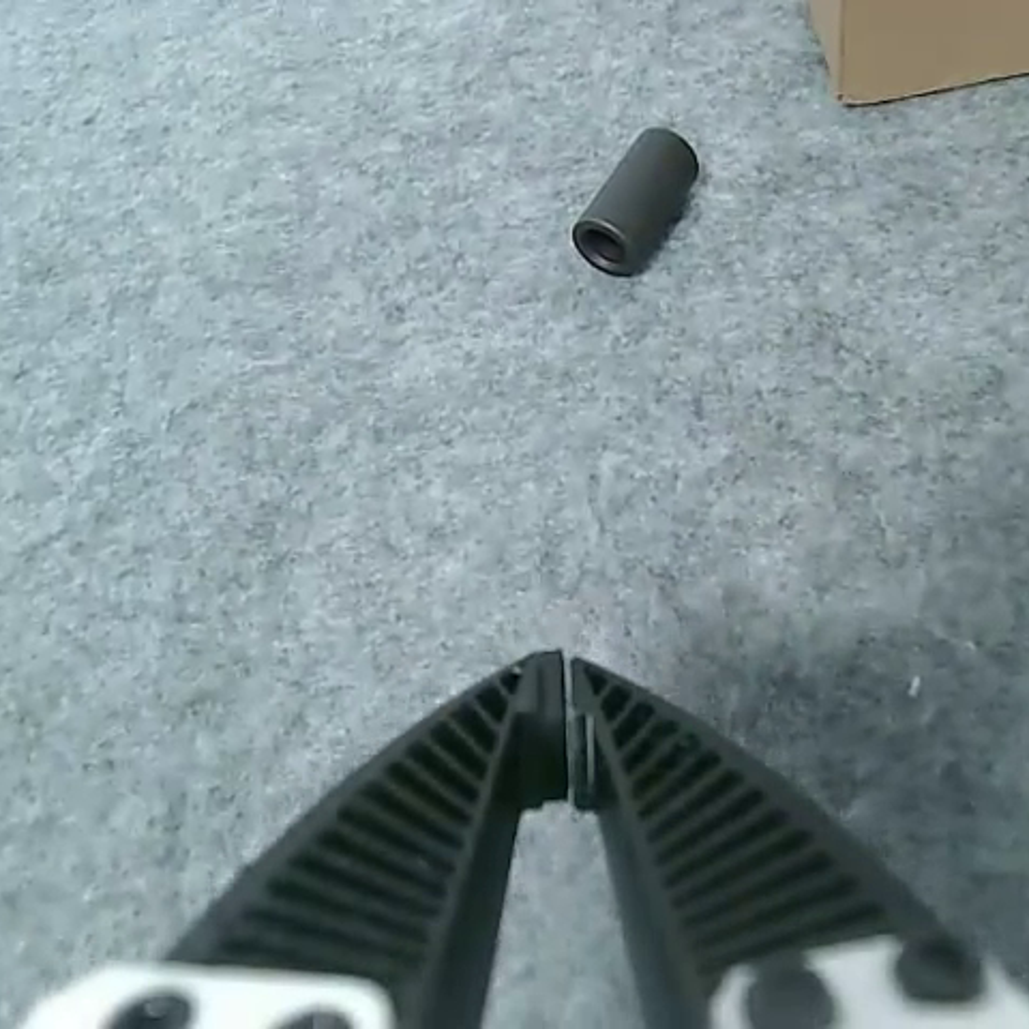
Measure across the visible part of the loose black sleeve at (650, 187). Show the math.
Actual size ~ 3.0 cm
Endpoints: (595, 266), (685, 140)
Apparent size = sqrt((685 - 595)**2 + (266 - 140)**2) = 155 px
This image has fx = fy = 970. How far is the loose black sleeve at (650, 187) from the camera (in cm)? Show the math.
Distance from the camera = focal length * actual size / apparent size = 970 * 3.0 / 155 = 18.8 cm
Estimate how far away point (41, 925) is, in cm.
15.5
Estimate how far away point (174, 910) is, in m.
0.155
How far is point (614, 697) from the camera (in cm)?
12.1
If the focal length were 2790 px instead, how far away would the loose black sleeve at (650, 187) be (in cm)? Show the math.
Distance from the camera = focal length * actual size / apparent size = 2790 * 3.0 / 155 = 54.0 cm
